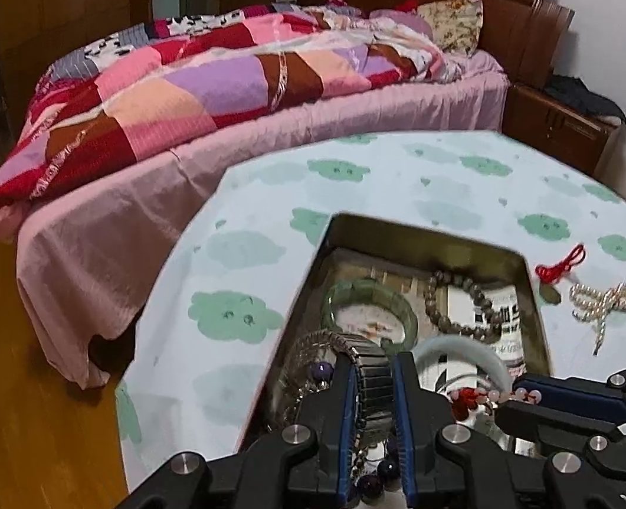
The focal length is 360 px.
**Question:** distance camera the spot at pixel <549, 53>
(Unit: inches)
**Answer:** The spot at pixel <549, 53> lies at roughly 49.7 in from the camera.

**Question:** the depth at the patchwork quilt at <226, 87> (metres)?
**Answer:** The patchwork quilt at <226, 87> has a depth from the camera of 0.808 m.

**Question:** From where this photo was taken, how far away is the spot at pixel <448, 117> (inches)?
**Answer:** The depth of the spot at pixel <448, 117> is 48.3 in.

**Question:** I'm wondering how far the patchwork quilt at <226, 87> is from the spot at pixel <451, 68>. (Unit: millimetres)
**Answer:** The Euclidean distance from the spot at pixel <451, 68> to the patchwork quilt at <226, 87> measures 936 mm.

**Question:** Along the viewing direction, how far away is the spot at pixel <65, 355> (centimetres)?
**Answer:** From where the picture was taken, the spot at pixel <65, 355> is about 69.2 cm away.

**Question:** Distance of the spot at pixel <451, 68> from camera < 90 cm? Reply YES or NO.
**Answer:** NO

